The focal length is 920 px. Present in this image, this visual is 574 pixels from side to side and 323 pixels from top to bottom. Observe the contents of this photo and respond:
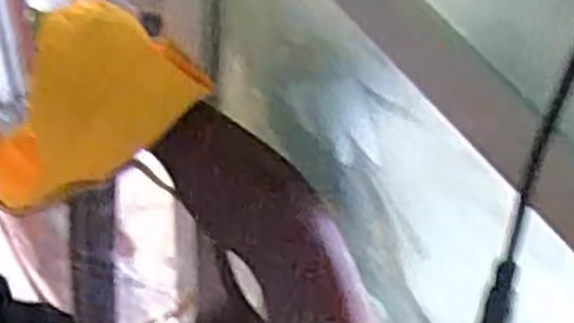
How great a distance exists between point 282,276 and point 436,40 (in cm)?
28.5

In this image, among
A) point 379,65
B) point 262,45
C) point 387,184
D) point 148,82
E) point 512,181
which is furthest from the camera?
point 148,82

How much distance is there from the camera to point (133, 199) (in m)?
0.744

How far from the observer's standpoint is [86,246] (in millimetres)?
808

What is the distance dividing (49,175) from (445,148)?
14.63 inches

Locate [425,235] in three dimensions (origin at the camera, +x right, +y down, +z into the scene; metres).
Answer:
(0.078, 0.042, 0.531)

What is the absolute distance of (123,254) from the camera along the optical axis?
0.800 metres

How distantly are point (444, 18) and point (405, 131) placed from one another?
0.085 m

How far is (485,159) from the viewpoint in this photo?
432 millimetres

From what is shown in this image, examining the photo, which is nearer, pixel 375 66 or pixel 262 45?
pixel 375 66

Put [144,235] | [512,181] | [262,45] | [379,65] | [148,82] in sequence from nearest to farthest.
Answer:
[512,181]
[379,65]
[262,45]
[148,82]
[144,235]

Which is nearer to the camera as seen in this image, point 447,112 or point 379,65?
point 447,112

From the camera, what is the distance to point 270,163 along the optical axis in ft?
2.154

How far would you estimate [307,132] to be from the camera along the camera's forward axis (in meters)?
0.610

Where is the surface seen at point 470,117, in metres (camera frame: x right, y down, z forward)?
(0.084, -0.020, 0.427)

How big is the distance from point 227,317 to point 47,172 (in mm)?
292

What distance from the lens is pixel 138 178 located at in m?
0.722

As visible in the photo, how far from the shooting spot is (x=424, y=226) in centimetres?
52.8

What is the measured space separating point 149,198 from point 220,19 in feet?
0.577

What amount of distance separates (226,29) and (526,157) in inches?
11.36

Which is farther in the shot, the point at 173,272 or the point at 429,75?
the point at 173,272

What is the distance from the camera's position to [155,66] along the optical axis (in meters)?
0.687

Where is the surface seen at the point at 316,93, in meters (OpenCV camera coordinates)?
(0.018, -0.042, 0.574)
